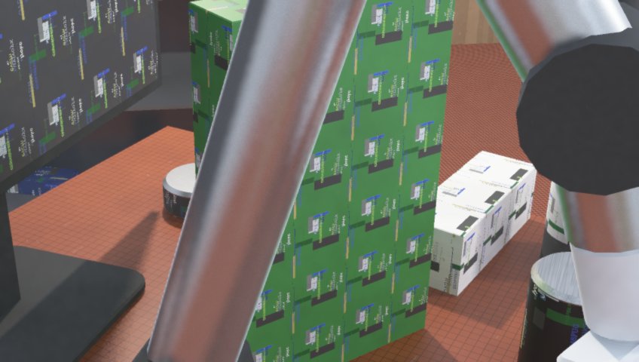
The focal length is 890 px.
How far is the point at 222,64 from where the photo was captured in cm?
57.5

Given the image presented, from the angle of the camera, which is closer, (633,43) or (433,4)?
(633,43)

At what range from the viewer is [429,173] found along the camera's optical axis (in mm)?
716

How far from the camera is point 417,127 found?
0.687 metres

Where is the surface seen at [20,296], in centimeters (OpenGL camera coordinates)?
(-27.0, -10.4, -80.1)

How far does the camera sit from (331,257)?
2.245 ft

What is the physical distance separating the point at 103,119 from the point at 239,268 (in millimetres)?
441

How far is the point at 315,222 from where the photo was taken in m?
0.660

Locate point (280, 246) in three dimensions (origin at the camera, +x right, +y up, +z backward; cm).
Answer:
(-2.8, -4.8, -64.8)

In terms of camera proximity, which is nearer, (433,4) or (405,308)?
(433,4)

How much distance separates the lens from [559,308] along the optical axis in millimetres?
648

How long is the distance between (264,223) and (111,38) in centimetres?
46.0

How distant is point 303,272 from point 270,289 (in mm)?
30

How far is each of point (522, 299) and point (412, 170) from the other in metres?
0.214

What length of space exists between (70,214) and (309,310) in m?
0.383

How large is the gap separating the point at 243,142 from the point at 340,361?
0.352m

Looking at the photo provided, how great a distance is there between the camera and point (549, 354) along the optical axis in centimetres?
66.7

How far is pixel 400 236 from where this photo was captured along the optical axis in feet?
2.376

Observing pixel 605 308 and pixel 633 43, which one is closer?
pixel 633 43

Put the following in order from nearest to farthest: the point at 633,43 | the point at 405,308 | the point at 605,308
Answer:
the point at 633,43
the point at 605,308
the point at 405,308

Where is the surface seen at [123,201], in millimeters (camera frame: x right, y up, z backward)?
(-219, -23, -994)

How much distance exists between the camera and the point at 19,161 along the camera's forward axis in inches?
29.40

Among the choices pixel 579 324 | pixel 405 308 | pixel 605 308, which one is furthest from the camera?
pixel 405 308
